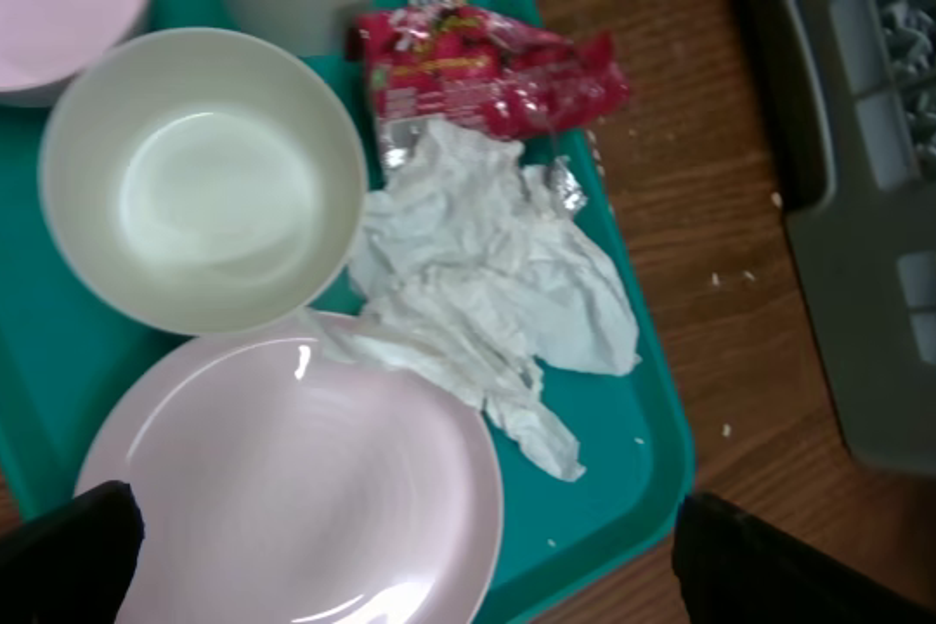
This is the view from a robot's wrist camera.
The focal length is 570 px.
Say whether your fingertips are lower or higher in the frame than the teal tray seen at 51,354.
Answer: lower
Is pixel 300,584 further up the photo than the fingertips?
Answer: no
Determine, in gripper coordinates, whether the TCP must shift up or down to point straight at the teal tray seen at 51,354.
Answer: down
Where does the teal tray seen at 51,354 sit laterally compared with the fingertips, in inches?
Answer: 6.1 in left
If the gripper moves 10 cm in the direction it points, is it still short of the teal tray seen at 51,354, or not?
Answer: yes
